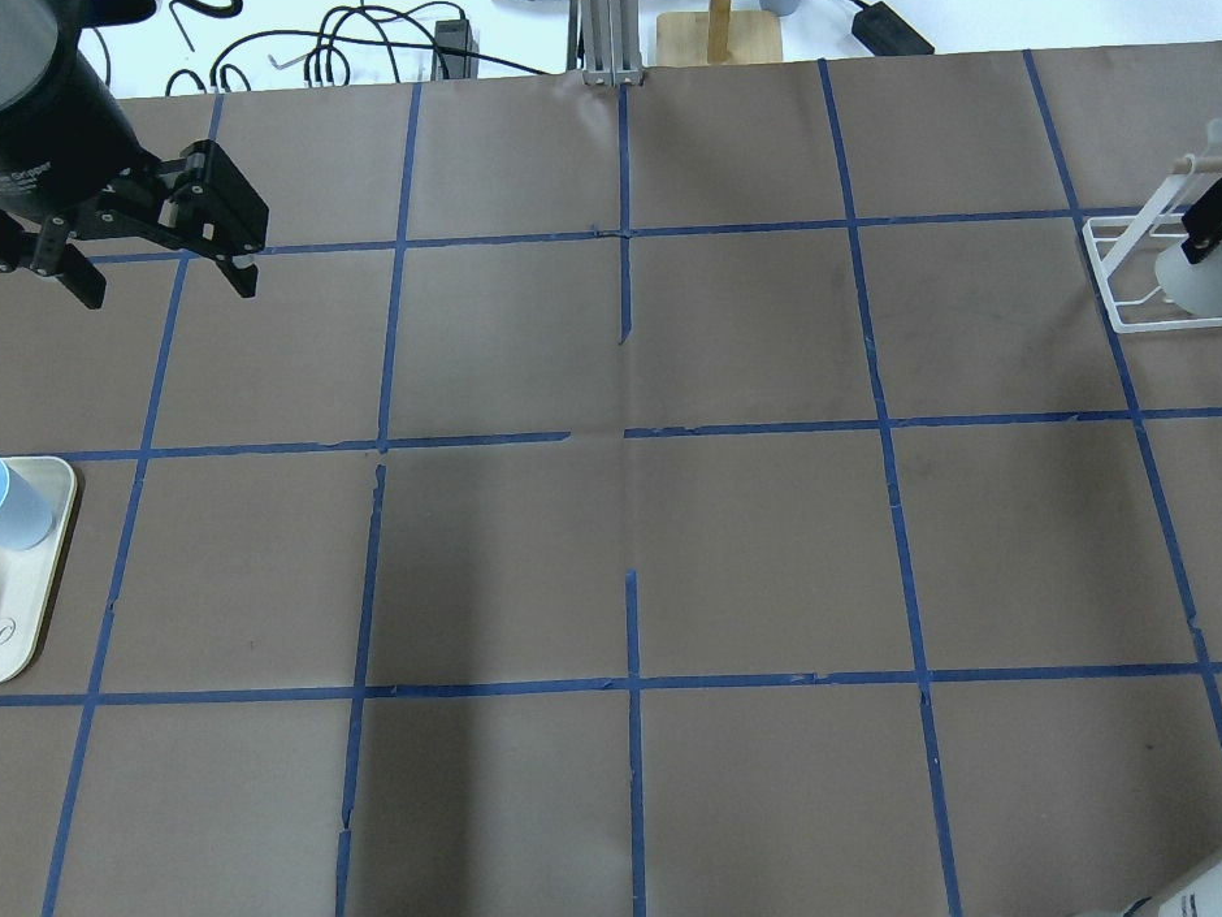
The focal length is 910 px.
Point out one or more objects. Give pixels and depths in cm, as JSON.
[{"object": "black power adapter", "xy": [879, 27], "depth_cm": 116.4}, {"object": "wooden mug tree stand", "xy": [719, 34], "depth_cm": 114.2}, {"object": "aluminium frame post", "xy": [610, 9], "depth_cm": 97.2}, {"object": "white serving tray", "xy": [9, 595], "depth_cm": 84.3}]
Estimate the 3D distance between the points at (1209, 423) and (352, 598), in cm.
81.8
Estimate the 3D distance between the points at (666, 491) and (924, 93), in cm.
57.0
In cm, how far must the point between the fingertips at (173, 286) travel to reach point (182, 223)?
7.8
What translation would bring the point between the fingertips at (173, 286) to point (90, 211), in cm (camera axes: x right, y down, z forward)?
-0.1, -2.3, -8.5
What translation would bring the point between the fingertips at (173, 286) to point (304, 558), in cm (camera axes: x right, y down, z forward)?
-2.7, 19.9, 31.3
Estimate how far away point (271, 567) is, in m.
0.849
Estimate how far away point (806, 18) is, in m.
1.203
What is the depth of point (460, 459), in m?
0.880
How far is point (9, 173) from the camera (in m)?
0.393
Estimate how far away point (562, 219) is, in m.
0.993
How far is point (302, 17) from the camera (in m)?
1.255
